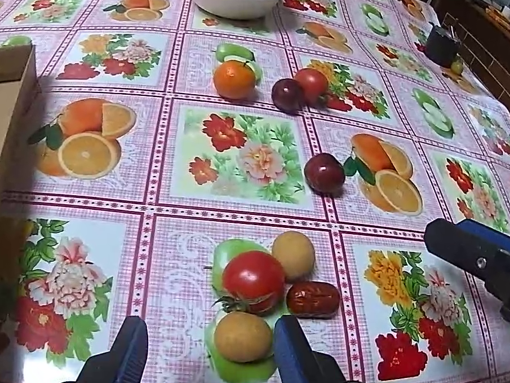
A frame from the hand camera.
Q1. Pulled directly away from the camera, would the date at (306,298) lead the way ahead of the orange at (234,79)?
Options: no | yes
A1. no

Q2. With depth measured from the camera, does `depth(the date) > depth(the orange at (234,79))` hold?
Options: yes | no
A2. no

Q3. In a y-up frame laid over the photo, is the y component of the offset vector from the date toward the orange at (234,79) positive or negative?
Options: negative | positive
A3. positive

